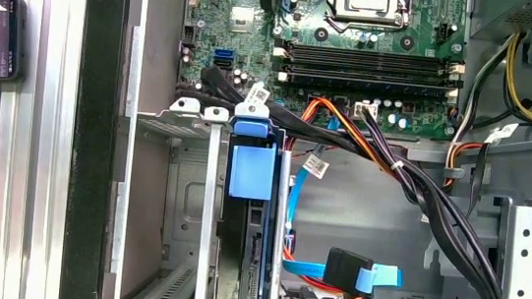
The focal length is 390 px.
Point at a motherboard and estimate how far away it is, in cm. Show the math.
Position in the image: (351, 19)
Endpoints: (185, 19), (464, 37)
Size in the image = √((464 − 185)² + (37 − 19)²) = 280 px
Physical size ≈ 24.5 cm
Distance from the camera = focal length × physical size ÷ size in the image = 390 × 24.5 ÷ 280 = 34.1 cm
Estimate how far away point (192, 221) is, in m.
0.353
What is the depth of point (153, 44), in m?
0.274
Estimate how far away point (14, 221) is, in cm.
35.7
